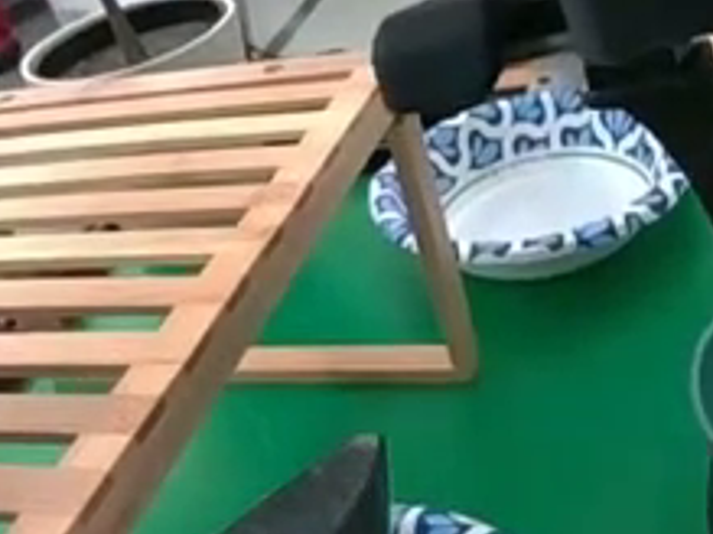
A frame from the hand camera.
What is the Euclidean distance between point (252, 275) and point (206, 463) in centimeters? Format: JSON
=> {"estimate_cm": 21.7}
What is the Euclidean distance between point (30, 509) and point (109, 457) in centimeters? Format: JSON
=> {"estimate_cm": 2.1}
What is the Euclidean distance between point (40, 4) and point (4, 499) in centimeters? Format: JSON
=> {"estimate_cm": 392.2}
